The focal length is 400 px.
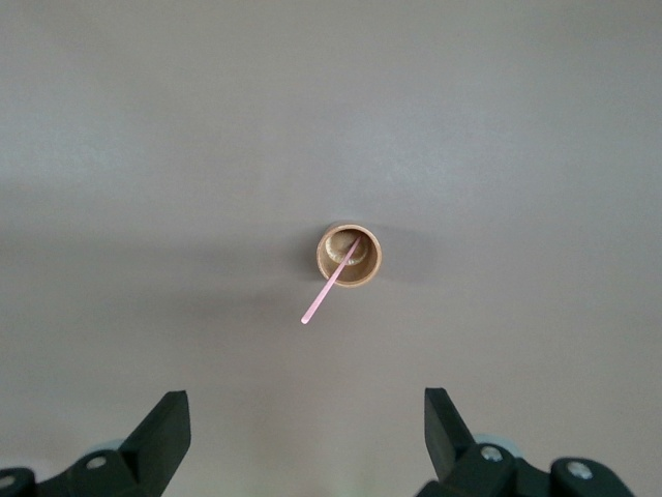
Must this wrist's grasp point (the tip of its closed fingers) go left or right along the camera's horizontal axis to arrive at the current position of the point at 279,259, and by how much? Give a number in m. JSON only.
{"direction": "left", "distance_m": 0.074}

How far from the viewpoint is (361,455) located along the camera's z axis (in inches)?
26.62

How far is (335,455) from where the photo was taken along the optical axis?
0.68 metres

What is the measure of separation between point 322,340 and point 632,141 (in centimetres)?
56.5

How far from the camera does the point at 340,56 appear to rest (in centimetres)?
59.2

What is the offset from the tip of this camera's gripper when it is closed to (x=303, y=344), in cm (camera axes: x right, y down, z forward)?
(-3.8, 9.3, 48.9)

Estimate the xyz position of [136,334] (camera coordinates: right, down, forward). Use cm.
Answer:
(-32.6, 14.0, 65.7)

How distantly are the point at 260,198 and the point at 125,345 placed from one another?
334 mm

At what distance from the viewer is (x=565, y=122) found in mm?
597

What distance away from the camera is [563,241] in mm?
620

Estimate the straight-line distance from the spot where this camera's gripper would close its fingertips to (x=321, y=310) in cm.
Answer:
48.1

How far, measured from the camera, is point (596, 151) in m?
0.60

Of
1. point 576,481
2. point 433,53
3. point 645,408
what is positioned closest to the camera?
point 576,481

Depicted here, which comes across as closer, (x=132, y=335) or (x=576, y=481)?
(x=576, y=481)

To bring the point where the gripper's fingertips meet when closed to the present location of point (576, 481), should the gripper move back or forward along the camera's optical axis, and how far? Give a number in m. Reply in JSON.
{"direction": "back", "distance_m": 0.072}

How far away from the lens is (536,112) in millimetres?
596

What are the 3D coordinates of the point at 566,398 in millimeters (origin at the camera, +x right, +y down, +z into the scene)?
(384, 244, 654)

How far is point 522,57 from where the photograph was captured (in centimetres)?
58.6

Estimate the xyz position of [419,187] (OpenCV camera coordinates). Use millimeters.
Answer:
(132, -95, 615)

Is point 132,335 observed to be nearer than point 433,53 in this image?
No

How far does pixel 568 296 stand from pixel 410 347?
0.26m

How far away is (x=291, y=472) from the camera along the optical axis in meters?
0.68

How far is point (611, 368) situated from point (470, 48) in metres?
0.55

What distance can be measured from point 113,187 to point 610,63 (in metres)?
0.78

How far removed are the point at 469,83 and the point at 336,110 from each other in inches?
7.91

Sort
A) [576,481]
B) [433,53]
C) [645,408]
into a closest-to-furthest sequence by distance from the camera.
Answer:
1. [576,481]
2. [433,53]
3. [645,408]

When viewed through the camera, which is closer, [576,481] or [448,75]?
[576,481]
